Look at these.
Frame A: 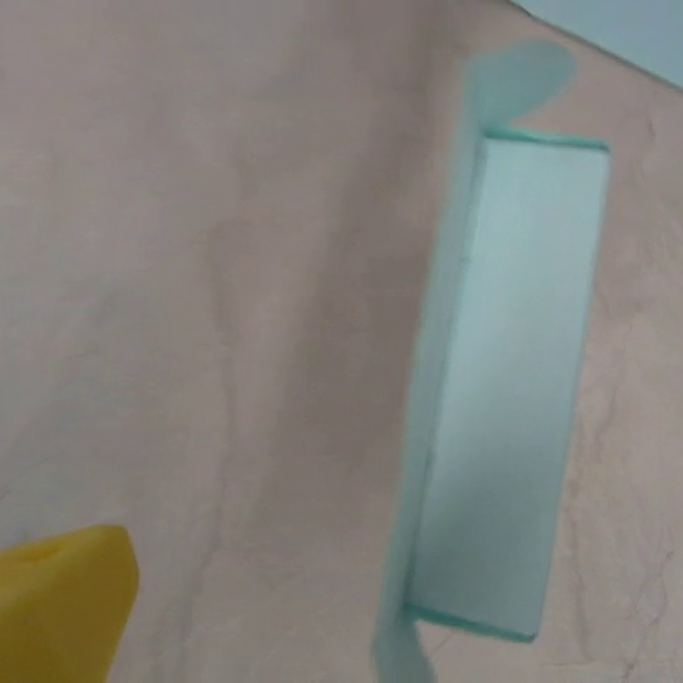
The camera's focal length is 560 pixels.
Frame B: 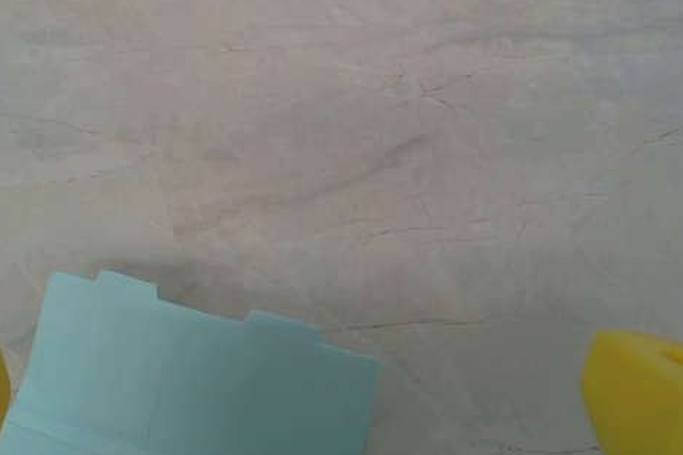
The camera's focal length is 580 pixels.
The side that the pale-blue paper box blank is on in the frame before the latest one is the right.
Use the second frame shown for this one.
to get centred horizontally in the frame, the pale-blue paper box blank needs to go right.
